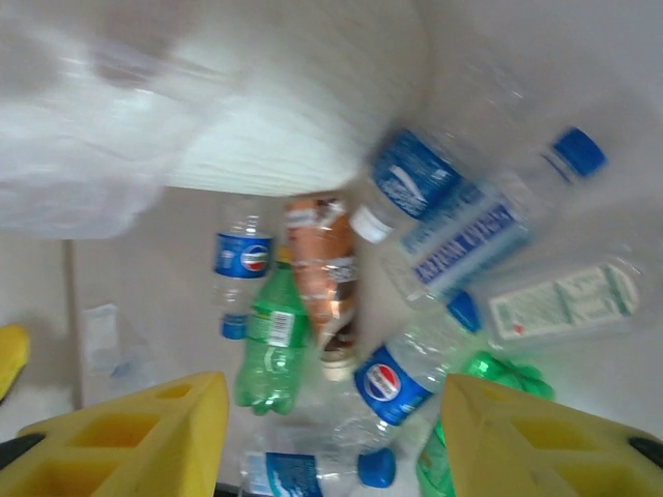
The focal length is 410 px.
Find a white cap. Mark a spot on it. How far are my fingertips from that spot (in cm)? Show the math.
Where the fingertips would meet: pixel (335, 394), depth ≈ 9.4 cm
White cap: pixel (365, 223), depth ≈ 33.4 cm
Forward = object depth − fingertip depth = 33.4 − 9.4 = 24.0 cm
Right of the fingertips ≈ 2.8 cm
Down from the fingertips ≈ -5.4 cm
Total distance = √(forward² + right² + down²) = √(24.0² + 2.8² + (-5.4)²) = 24.8 cm
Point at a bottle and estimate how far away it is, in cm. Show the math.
Location: (270, 373)
Edges: (249, 325), (305, 338)
Span in pixels = √((305 − 249)² + (338 − 325)²) = 57 px
Actual span ≈ 5.4 cm
Distance = focal length × actual span ÷ span in pixels = 410 × 5.4 ÷ 57 = 38.8 cm
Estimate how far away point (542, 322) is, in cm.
24.9
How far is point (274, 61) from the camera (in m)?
0.194
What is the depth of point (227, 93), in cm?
18.6
